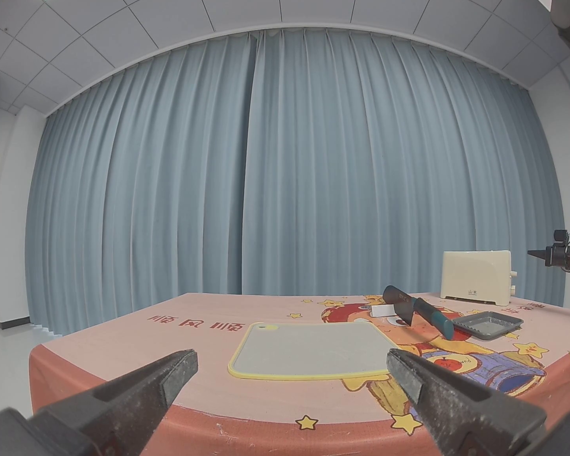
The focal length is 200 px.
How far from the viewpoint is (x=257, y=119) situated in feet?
3.695

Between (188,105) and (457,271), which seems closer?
(457,271)

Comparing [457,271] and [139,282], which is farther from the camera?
[139,282]

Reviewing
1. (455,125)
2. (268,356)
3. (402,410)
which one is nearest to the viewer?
(402,410)

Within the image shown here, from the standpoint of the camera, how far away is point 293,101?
1194 mm

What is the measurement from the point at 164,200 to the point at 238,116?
2.193ft

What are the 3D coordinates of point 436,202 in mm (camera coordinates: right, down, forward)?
(925, -177, 1083)

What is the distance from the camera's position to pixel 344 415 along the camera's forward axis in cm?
13.4

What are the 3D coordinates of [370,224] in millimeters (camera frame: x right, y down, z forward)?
(483, -29, 1110)

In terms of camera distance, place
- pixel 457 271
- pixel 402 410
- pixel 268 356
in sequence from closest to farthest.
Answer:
pixel 402 410, pixel 268 356, pixel 457 271

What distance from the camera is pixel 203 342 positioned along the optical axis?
289 millimetres

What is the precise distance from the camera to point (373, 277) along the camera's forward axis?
1.072 meters

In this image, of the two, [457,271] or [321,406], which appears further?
[457,271]

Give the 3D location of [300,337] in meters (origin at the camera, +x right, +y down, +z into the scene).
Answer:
(0.027, 0.190, 0.325)

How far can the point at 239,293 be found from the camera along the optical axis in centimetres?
111.6

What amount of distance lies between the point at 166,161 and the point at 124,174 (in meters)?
0.377

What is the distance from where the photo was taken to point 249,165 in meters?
1.087

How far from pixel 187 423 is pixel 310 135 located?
4.231ft

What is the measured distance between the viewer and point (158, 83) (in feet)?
3.976

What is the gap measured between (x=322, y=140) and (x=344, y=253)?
67.2cm

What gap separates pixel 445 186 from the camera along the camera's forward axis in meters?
1.090

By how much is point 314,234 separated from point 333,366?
0.908 metres

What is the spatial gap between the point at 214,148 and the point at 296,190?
0.530m
